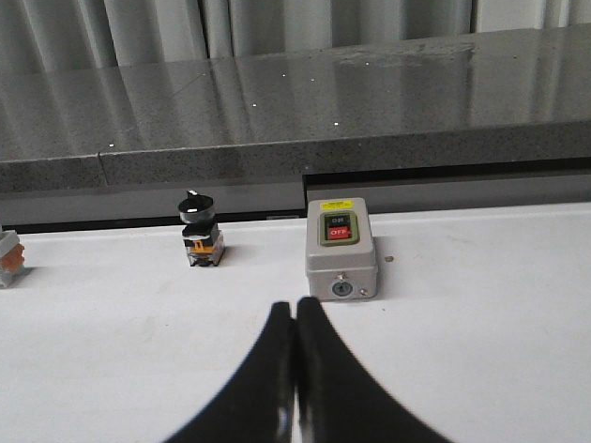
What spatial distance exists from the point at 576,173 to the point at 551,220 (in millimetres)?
59

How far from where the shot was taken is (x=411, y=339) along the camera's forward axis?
1.134 feet

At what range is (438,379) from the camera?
0.310 meters

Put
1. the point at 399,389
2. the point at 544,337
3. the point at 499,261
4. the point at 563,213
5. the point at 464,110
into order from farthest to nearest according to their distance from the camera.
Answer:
the point at 464,110 → the point at 563,213 → the point at 499,261 → the point at 544,337 → the point at 399,389

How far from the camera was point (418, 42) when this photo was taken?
36.76 inches

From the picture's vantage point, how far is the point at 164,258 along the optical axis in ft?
1.604

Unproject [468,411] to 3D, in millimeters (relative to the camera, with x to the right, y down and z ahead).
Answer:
(106, 116, 287)

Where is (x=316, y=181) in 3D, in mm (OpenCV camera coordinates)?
(24, -45, 513)

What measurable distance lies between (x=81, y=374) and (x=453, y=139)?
15.37 inches

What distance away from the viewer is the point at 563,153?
454 millimetres

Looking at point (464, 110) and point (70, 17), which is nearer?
point (464, 110)

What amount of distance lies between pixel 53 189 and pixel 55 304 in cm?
16.1

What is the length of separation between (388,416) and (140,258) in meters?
0.463

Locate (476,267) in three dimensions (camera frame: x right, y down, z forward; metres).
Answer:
(0.161, 0.041, 0.412)

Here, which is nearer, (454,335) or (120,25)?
(454,335)

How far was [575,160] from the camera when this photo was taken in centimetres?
47.2

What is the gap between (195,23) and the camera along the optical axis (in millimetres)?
1030

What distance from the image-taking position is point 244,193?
1.738 feet

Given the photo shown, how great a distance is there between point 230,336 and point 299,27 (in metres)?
0.877

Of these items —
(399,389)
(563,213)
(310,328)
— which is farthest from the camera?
(563,213)

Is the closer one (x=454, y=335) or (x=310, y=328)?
(x=310, y=328)

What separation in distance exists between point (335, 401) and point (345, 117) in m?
0.490

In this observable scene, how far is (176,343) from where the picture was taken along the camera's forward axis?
0.372 m
